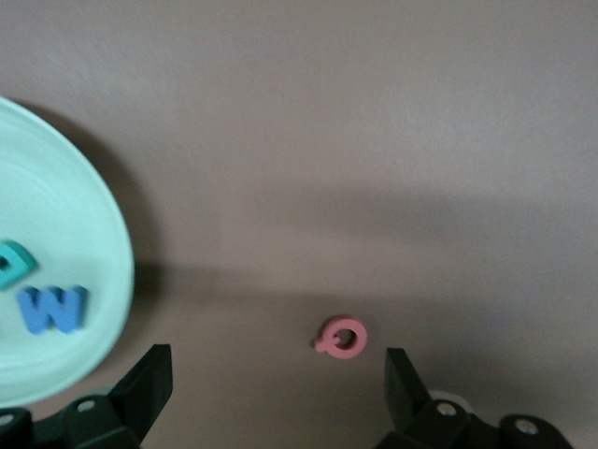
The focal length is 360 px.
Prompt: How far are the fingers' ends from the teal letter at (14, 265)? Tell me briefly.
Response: approx 18.5 centimeters

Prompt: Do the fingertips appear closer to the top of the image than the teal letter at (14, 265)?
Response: No.

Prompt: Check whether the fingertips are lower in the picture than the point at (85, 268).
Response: Yes.

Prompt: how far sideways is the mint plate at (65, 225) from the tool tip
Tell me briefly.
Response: Best guess: 14.1 centimeters to the left.

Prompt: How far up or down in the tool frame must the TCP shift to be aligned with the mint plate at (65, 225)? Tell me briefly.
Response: You'd move 5.8 centimeters up.

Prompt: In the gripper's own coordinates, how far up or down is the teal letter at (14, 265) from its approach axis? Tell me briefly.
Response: It's 3.4 centimeters up in the gripper's frame.

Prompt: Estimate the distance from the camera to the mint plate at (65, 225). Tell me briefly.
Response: The depth is 23.1 centimeters.

